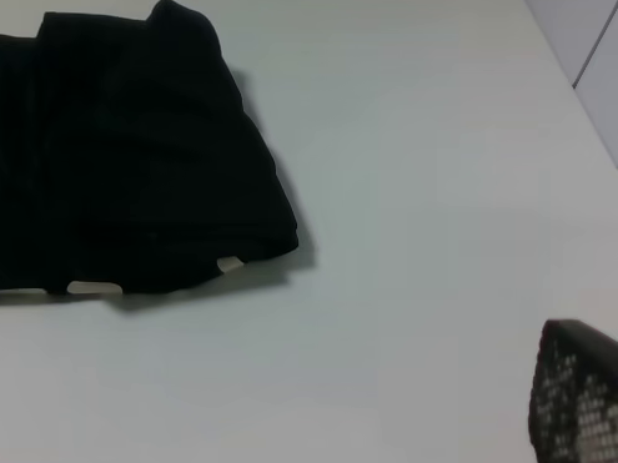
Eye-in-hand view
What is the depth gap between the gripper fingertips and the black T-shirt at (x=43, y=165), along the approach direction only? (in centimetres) 35.0cm or so.
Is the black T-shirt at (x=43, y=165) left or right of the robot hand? For the black T-shirt at (x=43, y=165), it's left.
